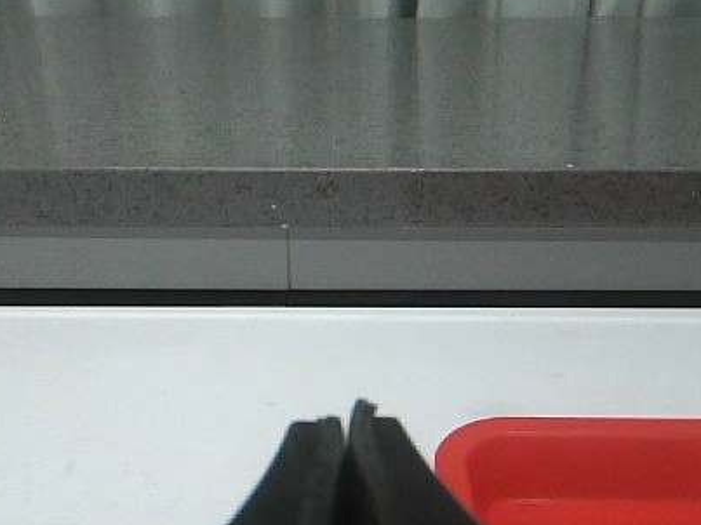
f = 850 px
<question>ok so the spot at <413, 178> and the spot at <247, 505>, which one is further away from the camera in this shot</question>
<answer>The spot at <413, 178></answer>
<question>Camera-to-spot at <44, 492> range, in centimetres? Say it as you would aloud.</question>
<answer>Forty centimetres</answer>
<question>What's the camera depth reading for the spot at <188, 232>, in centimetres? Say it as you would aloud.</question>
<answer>Fifty-six centimetres</answer>
